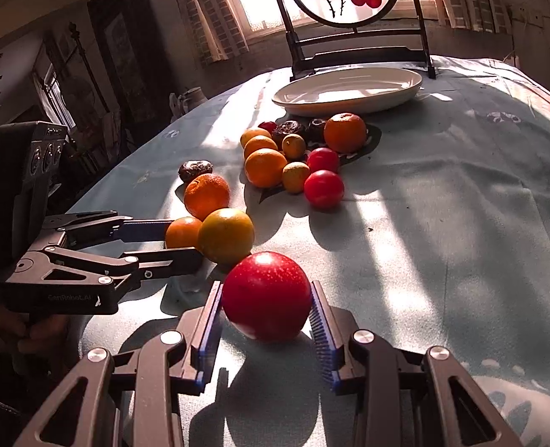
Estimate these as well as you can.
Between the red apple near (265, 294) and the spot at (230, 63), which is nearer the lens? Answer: The red apple near (265, 294).
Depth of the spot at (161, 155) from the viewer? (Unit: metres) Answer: 0.44 m.
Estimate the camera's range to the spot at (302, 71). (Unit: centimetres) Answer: 61 cm.
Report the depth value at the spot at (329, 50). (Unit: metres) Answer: 1.03 m.
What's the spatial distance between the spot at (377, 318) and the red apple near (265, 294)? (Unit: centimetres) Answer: 6 cm.
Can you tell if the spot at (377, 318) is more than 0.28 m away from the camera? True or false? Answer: False.
